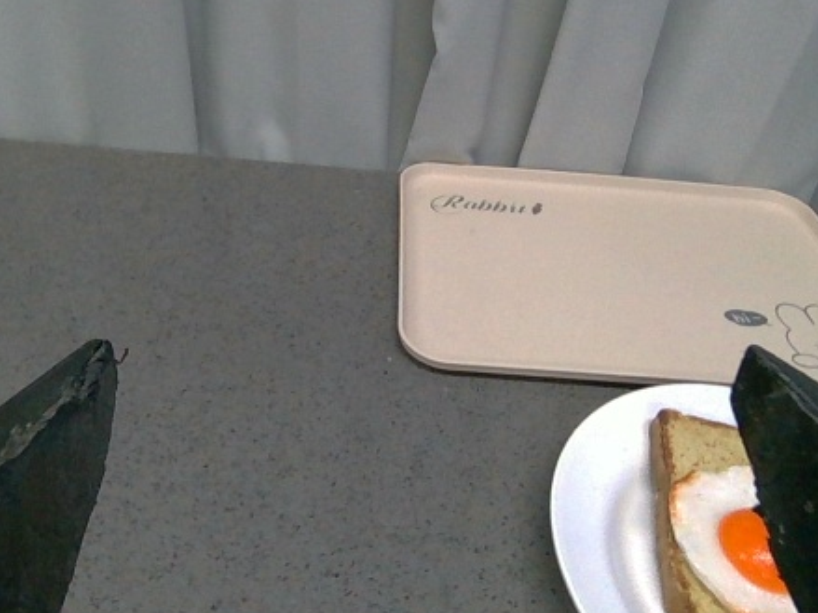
Hooking the plate located at (600, 500) and towing it rightward across the picture would take it which way, toward the centre or away from the centre?
Answer:
Away from the centre.
From the camera's view, which way would the fried egg located at (720, 531) have to be slid to move it away from the gripper, left or right?
Answer:
Right.
